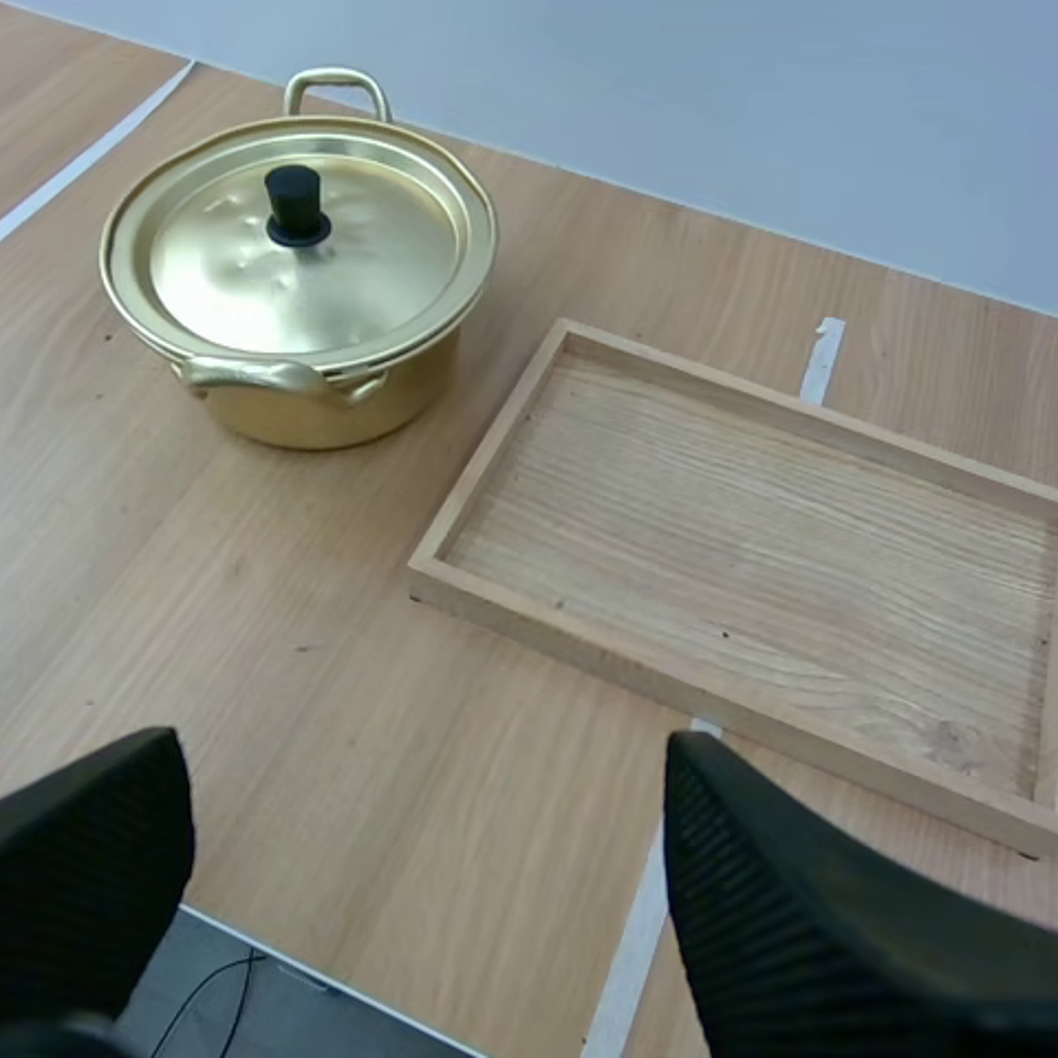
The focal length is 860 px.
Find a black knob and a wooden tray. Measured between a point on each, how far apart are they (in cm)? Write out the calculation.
Black knob: pixel (300, 221), depth ≈ 35.4 cm
Wooden tray: pixel (858, 596), depth ≈ 36.0 cm
Offset across the image ≈ 28.2 cm
Depth offset = 36.0 - 35.4 = 0.6 cm
Total distance = √(offset across the image² + depth offset²) = √(28.2² + 0.6²) = 28.2 cm
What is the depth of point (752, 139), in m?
0.47
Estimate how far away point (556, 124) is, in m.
0.51
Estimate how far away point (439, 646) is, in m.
0.35
